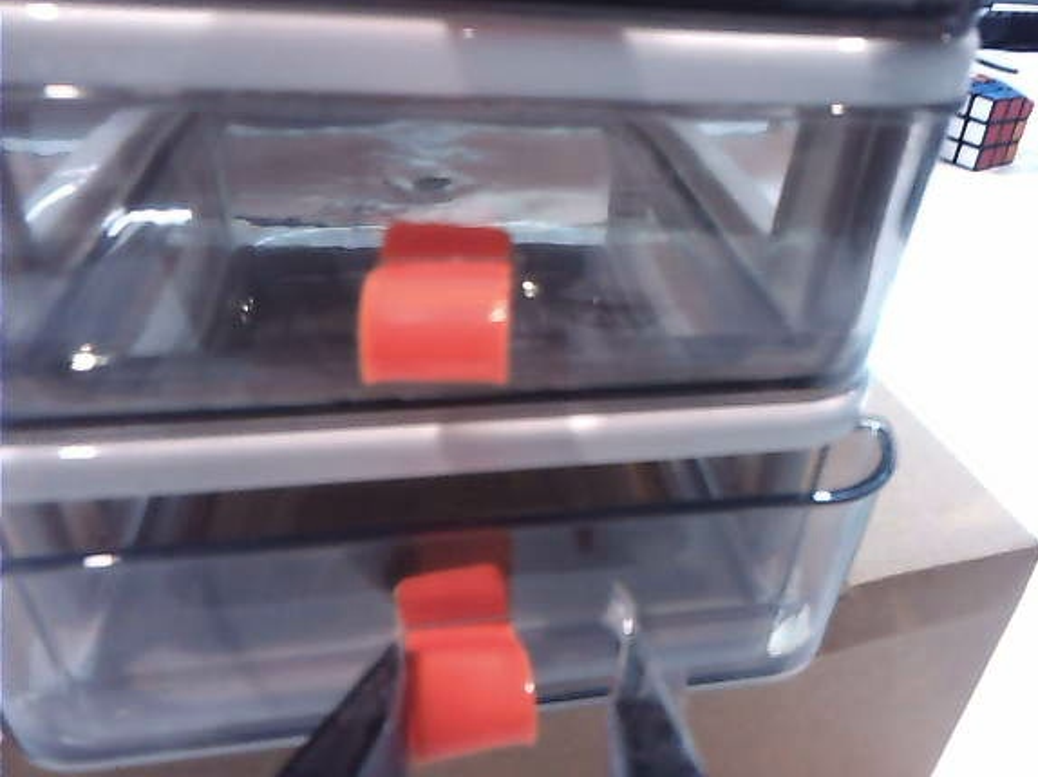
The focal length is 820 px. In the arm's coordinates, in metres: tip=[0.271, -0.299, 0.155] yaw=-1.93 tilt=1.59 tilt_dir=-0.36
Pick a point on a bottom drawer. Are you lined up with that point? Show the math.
Bottom drawer: at (147, 651)
Going straight down, the gripper lands at: (511, 726)
Error right in the image ≈ -0.056 m
Error up in the image ≈ 0.022 m
Image right, in the arm's axes = (cos(yaw), sin(yaw)) = (cos(-1.93), sin(-1.93)) = (-0.352, -0.936)
Image up, in the arm's axes = (-sin(yaw), cos(yaw)) = (0.936, -0.352)
Move = error right × image right + error up × image up = -0.056 × (-0.352, -0.936) + 0.022 × (0.936, -0.352) = (0.040, 0.045) m
New position = tip + move = (0.271, -0.299) + (0.040, 0.045) = (0.311, -0.254) m
Length of the move = √(0.040² + 0.045²) = 0.060 m
Lined up (within 0.02 m)? 0.060 ≥ 0.02, so no
